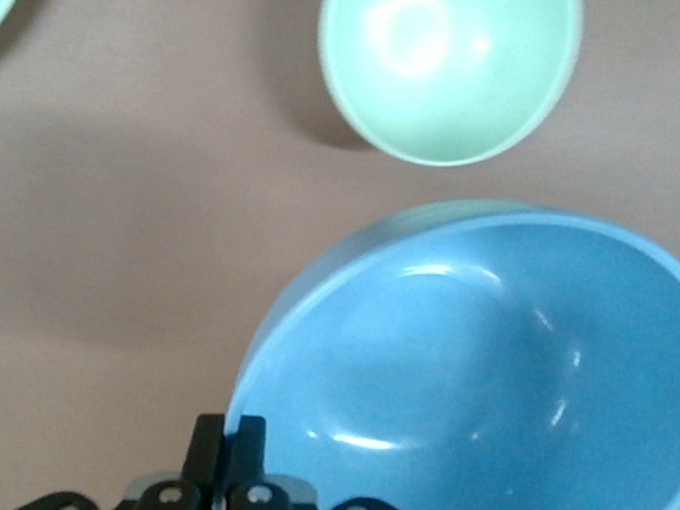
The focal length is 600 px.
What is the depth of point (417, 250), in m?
0.18
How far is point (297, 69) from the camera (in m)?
0.35
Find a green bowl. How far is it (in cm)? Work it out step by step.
Pixel: (451, 17)
Endpoints: (320, 26), (581, 26)
Size in pixels = 581 - 320 = 261 px
Actual size ≈ 13.6 cm
Distance = focal length × actual size / size in pixels = 600 × 13.6 / 261 = 31.3 cm
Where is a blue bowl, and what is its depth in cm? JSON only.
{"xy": [501, 369], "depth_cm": 19.9}
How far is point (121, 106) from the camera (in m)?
0.34
